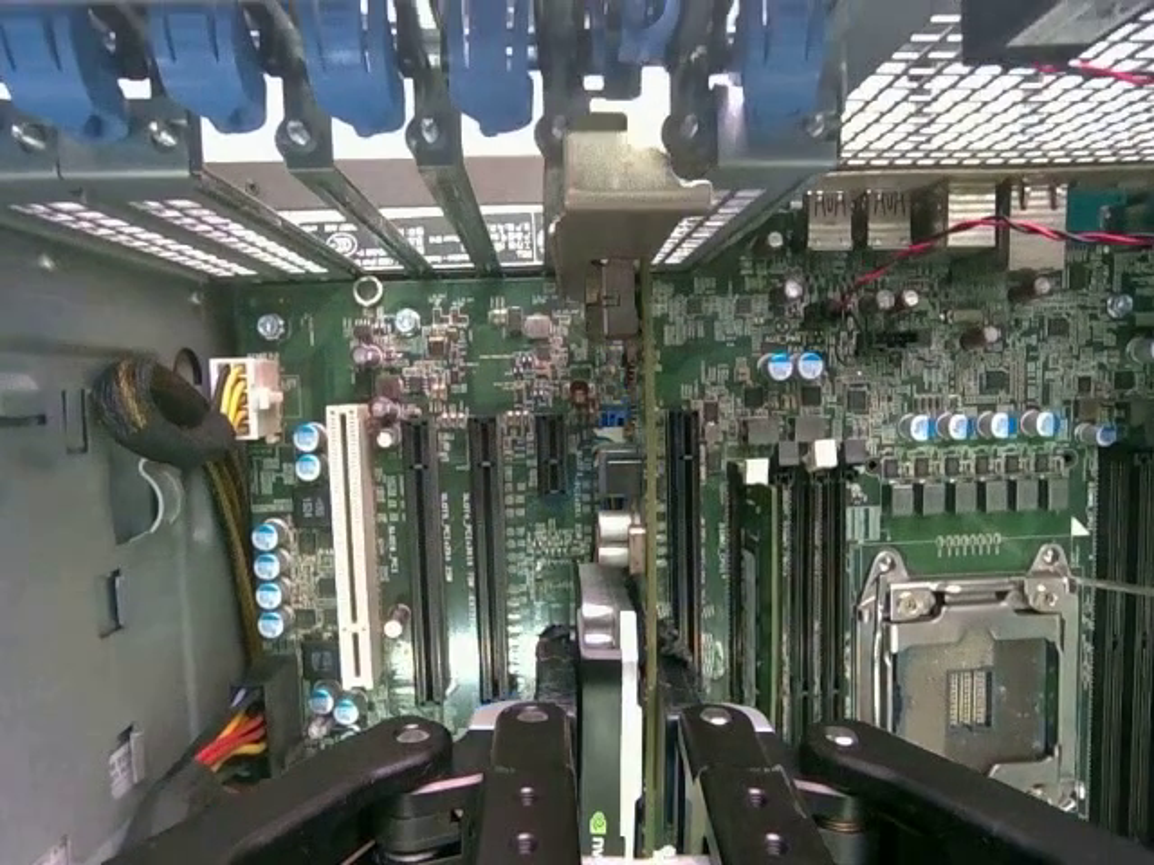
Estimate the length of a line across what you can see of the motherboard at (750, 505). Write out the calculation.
Physical size ≈ 28.9 cm
Opposite edges: (251, 467), (1141, 536)
Size in pixels = √((1141 − 251)² + (536 − 467)²) = 893 px
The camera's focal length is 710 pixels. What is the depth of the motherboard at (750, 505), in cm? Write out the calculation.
Depth = focal length × physical size / size in pixels = 710 × 28.9 / 893 = 23.0 cm
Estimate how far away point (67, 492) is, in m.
0.150
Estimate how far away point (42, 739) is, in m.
0.140
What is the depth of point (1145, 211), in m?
0.219
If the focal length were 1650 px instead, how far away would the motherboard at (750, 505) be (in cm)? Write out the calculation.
Depth = focal length × physical size / size in pixels = 1650 × 28.9 / 893 = 53.4 cm
